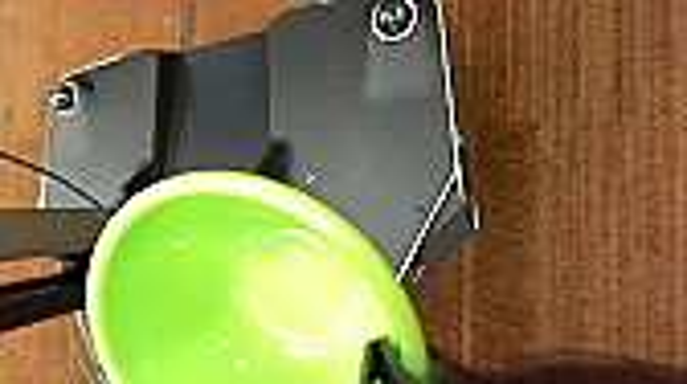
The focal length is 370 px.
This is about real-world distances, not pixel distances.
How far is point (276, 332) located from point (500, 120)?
2.019 feet

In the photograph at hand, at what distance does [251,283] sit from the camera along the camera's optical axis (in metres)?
0.168

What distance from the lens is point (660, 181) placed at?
59.4 centimetres

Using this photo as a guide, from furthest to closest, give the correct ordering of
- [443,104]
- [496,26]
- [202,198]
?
[496,26] > [443,104] > [202,198]

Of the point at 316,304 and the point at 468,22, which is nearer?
the point at 316,304

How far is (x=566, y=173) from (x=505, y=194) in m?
0.103

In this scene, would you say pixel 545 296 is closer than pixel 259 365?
No

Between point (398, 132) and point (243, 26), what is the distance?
57.5 centimetres

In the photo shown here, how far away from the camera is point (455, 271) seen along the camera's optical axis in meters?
0.676

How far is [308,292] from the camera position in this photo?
0.524ft

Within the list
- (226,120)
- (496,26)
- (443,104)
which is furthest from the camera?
(496,26)

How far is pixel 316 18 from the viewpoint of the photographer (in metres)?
0.474

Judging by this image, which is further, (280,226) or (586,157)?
(586,157)

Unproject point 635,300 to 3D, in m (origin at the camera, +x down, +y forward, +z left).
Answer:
(0.177, 0.600, -0.477)

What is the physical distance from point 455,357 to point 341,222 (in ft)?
2.144

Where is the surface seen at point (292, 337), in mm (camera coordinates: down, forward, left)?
(63, 160, 22)

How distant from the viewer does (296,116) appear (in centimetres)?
47.0

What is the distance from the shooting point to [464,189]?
40.2 centimetres

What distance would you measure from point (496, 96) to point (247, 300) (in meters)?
0.628

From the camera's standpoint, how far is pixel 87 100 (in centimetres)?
59.3

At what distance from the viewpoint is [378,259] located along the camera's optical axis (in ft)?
0.429

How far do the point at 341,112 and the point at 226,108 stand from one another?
195mm

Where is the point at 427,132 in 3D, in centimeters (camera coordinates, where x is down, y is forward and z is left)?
(-6.7, 41.5, -9.5)
